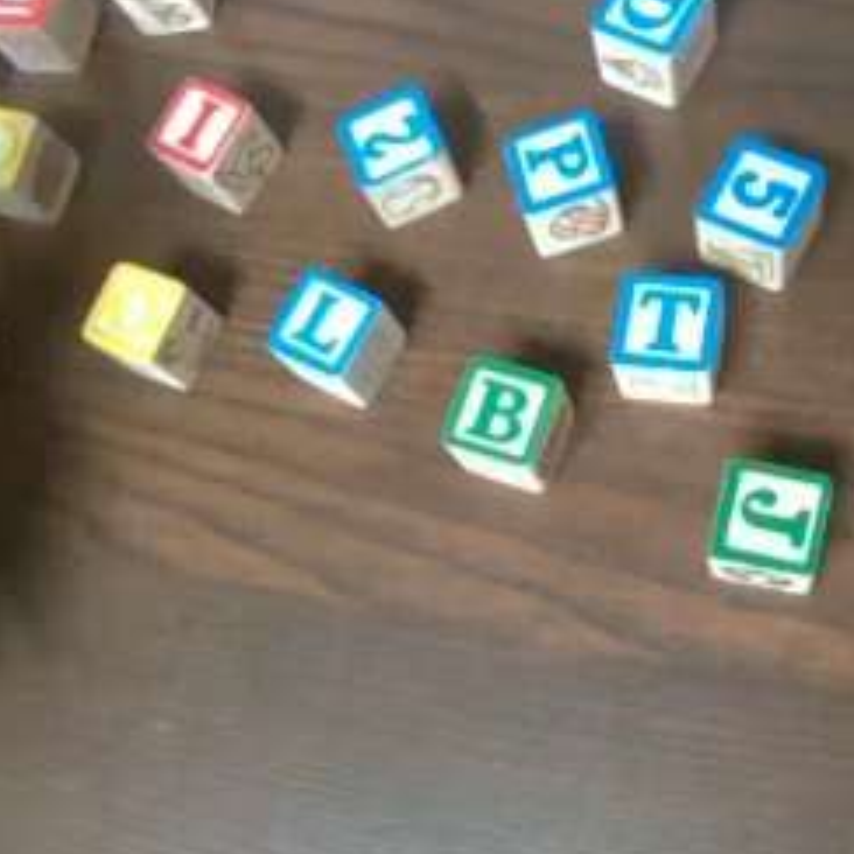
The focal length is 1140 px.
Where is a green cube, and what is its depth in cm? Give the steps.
Location: (778, 498)
Edges: (758, 587), (782, 467)
Span in pixels = √((782 - 758)² + (587 - 467)²) = 122 px
Actual span ≈ 3.5 cm
Depth = focal length × actual span / span in pixels = 1140 × 3.5 / 122 = 32.7 cm
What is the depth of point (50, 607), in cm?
40.0
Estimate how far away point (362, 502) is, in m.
0.381
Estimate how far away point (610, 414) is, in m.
0.368
